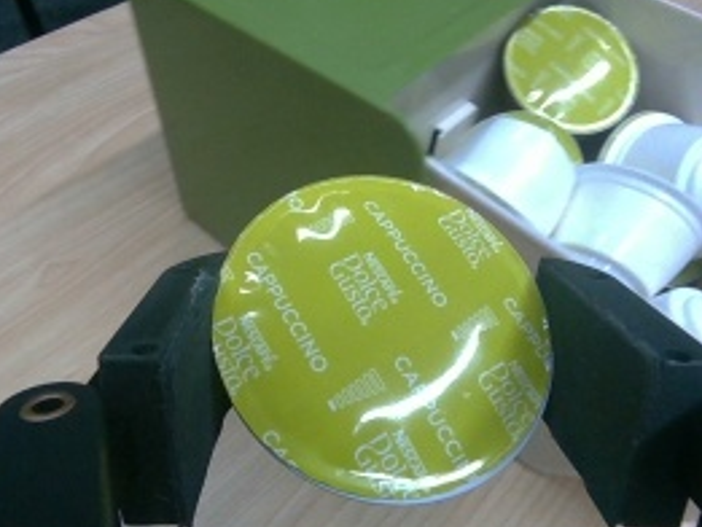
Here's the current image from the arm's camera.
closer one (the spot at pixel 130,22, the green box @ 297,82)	the green box @ 297,82
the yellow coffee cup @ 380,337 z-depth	8.1 centimetres
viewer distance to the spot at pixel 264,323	8.2 centimetres
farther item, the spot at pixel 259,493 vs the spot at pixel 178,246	the spot at pixel 178,246
